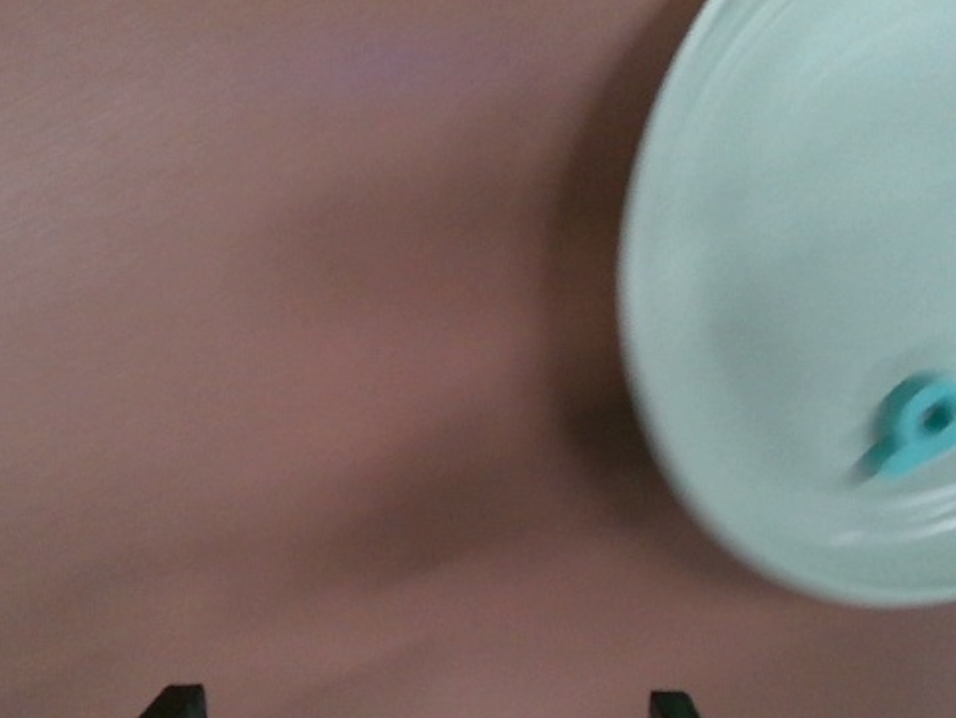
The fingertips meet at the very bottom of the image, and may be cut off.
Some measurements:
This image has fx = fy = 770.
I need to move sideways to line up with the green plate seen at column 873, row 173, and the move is 115 mm right.
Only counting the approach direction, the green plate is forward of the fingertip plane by 53 mm.
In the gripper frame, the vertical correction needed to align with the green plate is 123 mm up.
